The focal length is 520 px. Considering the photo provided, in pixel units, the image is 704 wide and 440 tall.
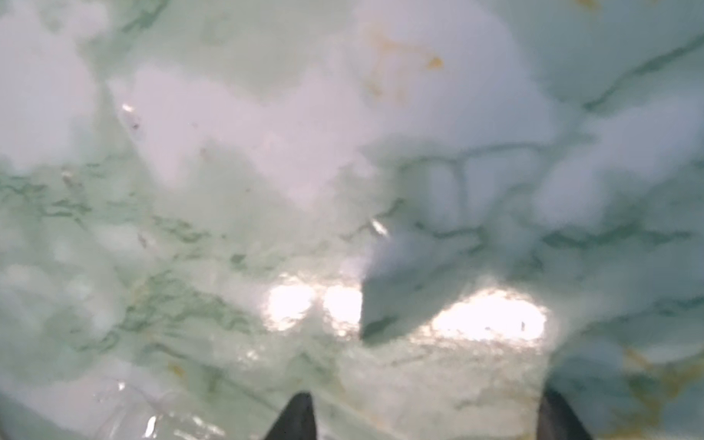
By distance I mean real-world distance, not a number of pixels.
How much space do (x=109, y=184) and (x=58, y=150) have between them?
1.4cm

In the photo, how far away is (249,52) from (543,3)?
0.050 meters

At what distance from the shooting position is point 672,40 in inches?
2.50

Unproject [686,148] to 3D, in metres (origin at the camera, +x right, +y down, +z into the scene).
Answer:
(0.048, -0.010, 0.069)

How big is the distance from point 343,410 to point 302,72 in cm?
6.9

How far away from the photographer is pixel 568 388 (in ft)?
0.311

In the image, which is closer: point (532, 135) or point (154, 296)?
point (532, 135)

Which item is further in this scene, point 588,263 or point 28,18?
point 28,18

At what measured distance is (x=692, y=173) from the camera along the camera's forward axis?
2.76 inches

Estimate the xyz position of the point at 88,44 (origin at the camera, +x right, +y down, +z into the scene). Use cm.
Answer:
(-5.1, -3.2, 10.2)

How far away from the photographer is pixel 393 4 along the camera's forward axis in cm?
7.6

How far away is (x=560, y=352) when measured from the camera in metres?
0.092

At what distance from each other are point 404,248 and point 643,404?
48mm

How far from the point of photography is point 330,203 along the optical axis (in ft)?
0.317

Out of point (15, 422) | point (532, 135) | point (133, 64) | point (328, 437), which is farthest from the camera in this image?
point (15, 422)

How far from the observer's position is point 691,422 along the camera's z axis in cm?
8.9

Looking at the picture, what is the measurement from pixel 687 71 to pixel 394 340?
0.068m

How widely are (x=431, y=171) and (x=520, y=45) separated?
0.025 metres

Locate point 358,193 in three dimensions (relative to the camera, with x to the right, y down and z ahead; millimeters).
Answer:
(2, -5, 93)

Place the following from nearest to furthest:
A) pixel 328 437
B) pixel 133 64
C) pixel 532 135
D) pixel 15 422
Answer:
1. pixel 532 135
2. pixel 133 64
3. pixel 328 437
4. pixel 15 422

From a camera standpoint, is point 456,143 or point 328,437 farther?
point 328,437

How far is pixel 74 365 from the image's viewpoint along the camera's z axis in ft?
0.492

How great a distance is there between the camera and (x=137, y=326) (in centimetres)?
13.3
